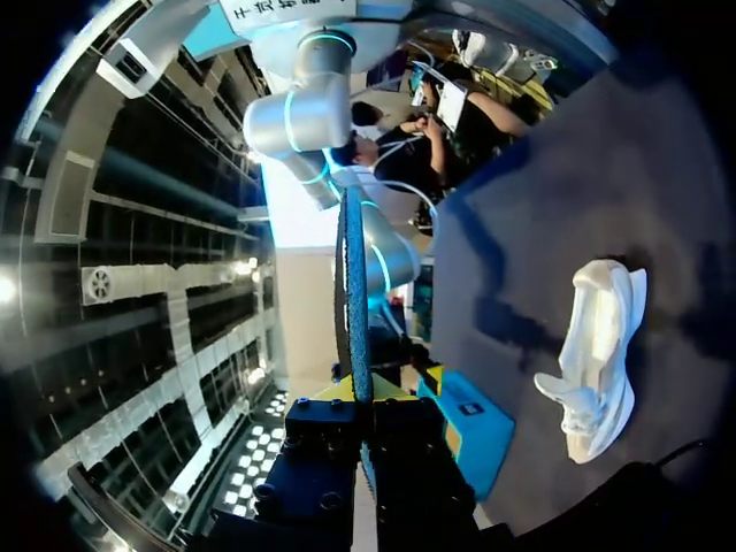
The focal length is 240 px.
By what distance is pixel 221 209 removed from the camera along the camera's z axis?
5.03 metres

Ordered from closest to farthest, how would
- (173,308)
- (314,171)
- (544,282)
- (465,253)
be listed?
(544,282) < (314,171) < (465,253) < (173,308)

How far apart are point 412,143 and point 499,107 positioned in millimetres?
593

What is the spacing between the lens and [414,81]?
1765 millimetres

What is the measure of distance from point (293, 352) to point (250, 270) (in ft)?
15.85

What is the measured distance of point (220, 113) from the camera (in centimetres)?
407.3

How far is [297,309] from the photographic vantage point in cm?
251.7

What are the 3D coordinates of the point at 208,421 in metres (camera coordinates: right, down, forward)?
(-3.505, 3.118, 3.906)

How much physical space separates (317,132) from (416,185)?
1.10 metres

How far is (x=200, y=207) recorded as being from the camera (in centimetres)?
435.9

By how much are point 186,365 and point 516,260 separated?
525.5 cm

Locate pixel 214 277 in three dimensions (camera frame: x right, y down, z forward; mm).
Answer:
(-3553, -88, 4915)

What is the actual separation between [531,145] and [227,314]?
21.378 feet

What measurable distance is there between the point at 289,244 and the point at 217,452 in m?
5.45

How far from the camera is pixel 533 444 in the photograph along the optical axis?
0.32 metres

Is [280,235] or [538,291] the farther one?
[280,235]

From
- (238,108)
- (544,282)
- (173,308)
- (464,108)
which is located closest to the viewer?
(544,282)

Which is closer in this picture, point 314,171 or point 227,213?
point 314,171

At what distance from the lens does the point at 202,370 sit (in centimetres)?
410.5

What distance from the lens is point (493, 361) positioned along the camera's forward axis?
1.792ft

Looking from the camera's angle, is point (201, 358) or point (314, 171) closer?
point (314, 171)

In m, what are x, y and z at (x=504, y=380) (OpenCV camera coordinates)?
(0.335, 0.239, 0.487)

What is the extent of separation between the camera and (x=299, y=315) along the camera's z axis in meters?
2.54
